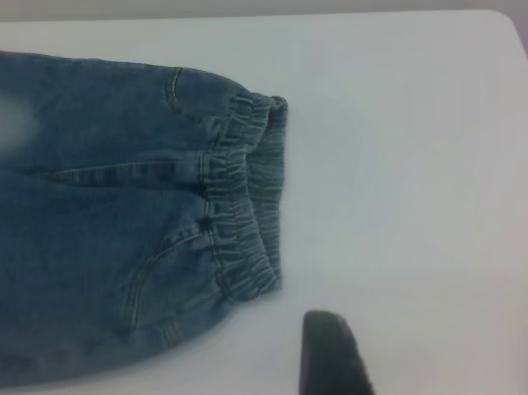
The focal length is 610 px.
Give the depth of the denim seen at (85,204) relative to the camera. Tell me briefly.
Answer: Around 523 millimeters.
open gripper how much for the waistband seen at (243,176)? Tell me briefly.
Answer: Looks like 61 millimeters.
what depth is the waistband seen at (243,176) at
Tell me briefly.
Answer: 523 millimeters.
